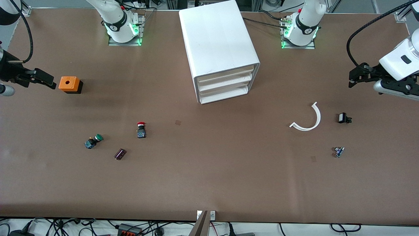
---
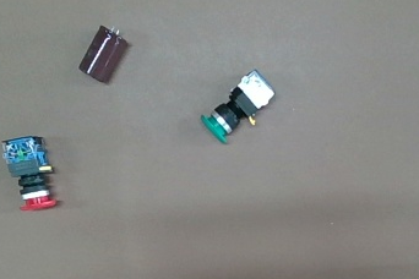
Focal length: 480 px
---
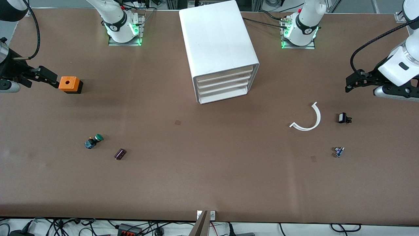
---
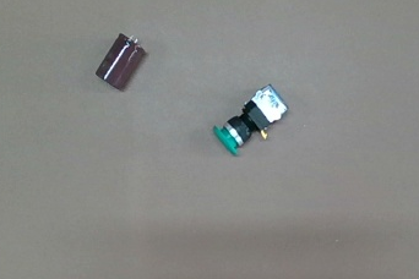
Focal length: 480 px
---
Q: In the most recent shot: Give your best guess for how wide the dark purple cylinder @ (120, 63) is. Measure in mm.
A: 34
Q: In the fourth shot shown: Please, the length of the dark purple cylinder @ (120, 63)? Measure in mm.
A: 54
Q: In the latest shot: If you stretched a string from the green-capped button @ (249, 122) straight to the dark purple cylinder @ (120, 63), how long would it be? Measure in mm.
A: 149
